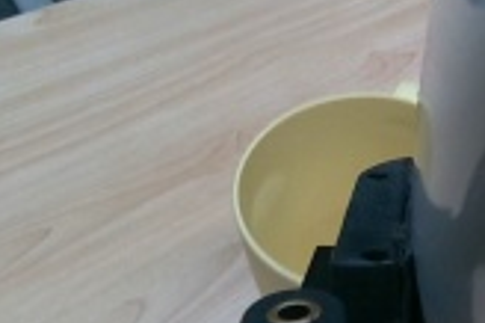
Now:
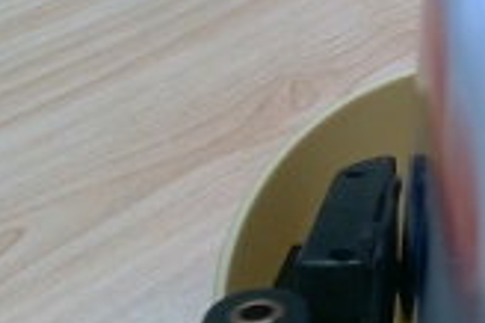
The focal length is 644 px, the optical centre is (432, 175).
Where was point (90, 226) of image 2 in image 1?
[99, 226]
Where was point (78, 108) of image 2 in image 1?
[83, 151]
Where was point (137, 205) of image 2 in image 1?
[132, 212]
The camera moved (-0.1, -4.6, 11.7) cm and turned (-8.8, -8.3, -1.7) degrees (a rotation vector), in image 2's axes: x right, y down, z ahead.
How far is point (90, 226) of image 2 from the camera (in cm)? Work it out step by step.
Same point in image 1: (99, 226)
Lens distortion: small
With the camera's turn undone = (99, 226) rotated by (8.8, 8.3, 1.7) degrees = (210, 119)
Shift in x = 210 − 90 = 120 px
Pixels from centre = 210 − 432 = -222 px
Depth = (focal length × move right − pixels from centre × move ahead) ÷ shift = (644 × (-0.1) − (-222) × 11.7) ÷ 120 = (-64.4 − (-2597.4)) ÷ 120 = 2533 ÷ 120 = 21.1 cm
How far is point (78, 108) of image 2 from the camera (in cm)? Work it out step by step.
Same point in image 1: (83, 151)
Lens distortion: small
With the camera's turn undone = (83, 151) rotated by (8.8, 8.3, 1.7) degrees = (193, 47)
Shift in x = 193 − 78 = 115 px
Pixels from centre = 193 − 432 = -239 px
Depth = (focal length × move right − pixels from centre × move ahead) ÷ shift = (644 × (-0.1) − (-239) × 11.7) ÷ 115 = (-64.4 − (-2796.3)) ÷ 115 = 2731.9 ÷ 115 = 23.8 cm
